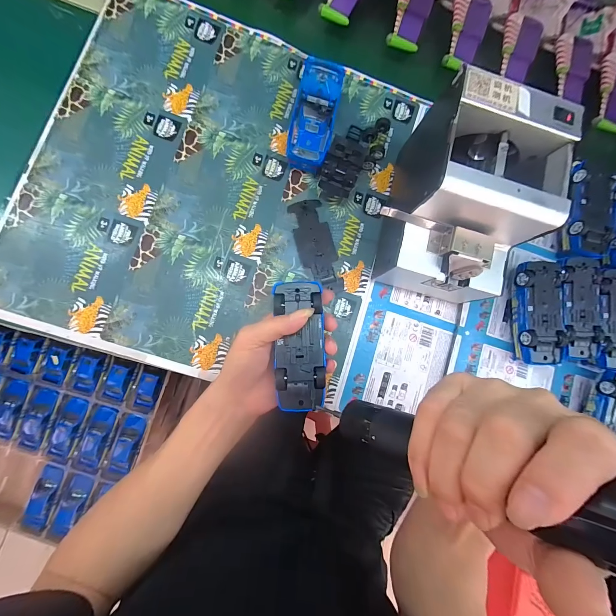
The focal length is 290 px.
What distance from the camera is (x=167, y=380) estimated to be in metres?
0.635

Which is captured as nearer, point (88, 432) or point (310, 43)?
point (310, 43)

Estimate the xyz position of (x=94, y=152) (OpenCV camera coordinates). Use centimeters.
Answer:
(-25.5, -18.6, 35.0)

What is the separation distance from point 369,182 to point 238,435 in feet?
1.161

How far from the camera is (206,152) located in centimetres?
37.1

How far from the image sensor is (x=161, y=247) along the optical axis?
0.351 m

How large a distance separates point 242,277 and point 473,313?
0.309 metres

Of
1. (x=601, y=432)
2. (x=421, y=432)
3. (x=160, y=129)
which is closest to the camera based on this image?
(x=601, y=432)

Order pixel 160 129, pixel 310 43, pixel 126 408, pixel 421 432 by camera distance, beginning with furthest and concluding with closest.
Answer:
pixel 126 408, pixel 310 43, pixel 160 129, pixel 421 432

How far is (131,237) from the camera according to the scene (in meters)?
0.348

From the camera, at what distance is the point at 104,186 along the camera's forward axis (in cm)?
34.7

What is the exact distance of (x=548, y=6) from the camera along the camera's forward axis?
0.437 metres

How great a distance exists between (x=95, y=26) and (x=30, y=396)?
705 mm

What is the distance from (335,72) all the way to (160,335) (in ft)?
1.280

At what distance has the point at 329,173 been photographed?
0.362 meters

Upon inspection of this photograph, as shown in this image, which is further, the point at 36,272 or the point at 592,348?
the point at 592,348

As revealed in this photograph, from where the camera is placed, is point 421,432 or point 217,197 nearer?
point 421,432

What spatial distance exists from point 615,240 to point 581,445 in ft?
1.432

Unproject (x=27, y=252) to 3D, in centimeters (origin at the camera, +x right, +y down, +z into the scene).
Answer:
(-31.6, -6.2, 33.0)

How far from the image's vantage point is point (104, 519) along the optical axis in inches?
11.13

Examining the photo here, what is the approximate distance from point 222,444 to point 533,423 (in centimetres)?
26.8

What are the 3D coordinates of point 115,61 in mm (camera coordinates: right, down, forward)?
(-239, -306, 363)

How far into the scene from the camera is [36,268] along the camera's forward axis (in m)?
0.330
